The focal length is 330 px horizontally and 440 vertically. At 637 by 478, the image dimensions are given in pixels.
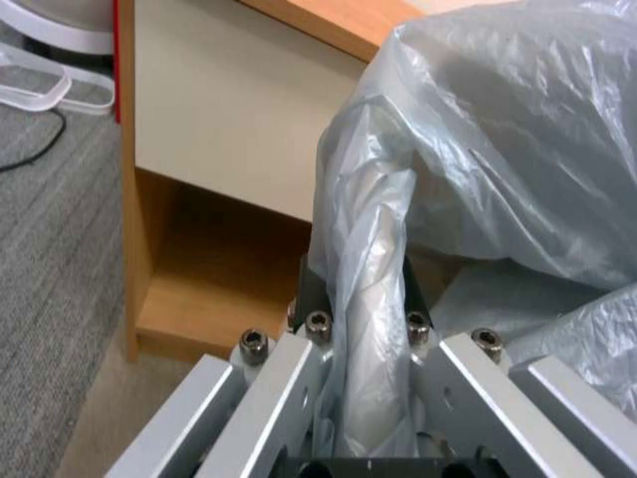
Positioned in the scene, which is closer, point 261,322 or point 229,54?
point 229,54

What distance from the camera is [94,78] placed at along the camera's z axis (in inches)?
33.62

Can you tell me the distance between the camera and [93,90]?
33.06 inches

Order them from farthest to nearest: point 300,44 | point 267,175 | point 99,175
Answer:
point 99,175
point 267,175
point 300,44

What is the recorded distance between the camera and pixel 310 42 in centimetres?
27.2

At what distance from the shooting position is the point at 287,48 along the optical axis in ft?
0.903

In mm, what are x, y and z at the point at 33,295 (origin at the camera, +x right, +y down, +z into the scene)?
(-442, 65, 494)

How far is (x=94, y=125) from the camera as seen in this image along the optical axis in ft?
2.516

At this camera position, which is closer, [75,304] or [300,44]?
[300,44]

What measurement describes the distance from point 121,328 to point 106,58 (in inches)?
26.26

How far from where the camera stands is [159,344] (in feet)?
1.599

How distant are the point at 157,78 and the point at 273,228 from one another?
0.405 metres

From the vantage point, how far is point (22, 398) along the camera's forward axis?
417 millimetres

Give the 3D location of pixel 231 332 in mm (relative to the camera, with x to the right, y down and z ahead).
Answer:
(-136, 108, 500)

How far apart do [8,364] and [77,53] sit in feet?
2.208

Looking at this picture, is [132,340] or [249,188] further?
[132,340]

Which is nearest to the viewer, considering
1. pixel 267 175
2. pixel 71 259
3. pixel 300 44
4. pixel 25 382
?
pixel 300 44

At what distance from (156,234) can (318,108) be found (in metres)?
0.306

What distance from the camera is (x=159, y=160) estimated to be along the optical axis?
322 millimetres

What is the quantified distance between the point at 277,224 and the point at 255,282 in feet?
0.459

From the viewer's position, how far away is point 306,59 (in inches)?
11.06

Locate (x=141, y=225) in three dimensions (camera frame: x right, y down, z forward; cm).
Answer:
(-21.5, -1.3, 38.7)

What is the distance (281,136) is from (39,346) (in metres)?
0.433
